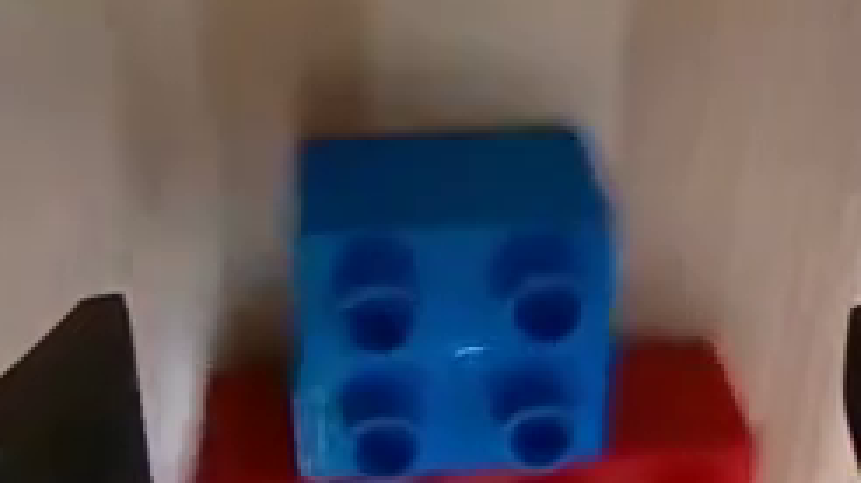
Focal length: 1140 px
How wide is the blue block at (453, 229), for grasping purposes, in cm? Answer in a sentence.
The true width of the blue block at (453, 229) is 3 cm.
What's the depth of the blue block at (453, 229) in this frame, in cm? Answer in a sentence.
The z-distance from the camera to the blue block at (453, 229) is 11 cm.
